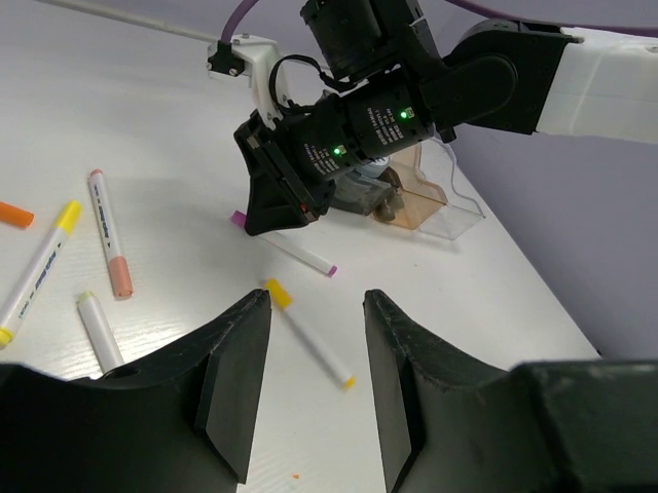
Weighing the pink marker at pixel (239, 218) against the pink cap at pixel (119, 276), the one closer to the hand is the pink cap.
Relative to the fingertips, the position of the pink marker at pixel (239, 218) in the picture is higher.
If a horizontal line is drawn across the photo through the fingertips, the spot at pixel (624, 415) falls below it.
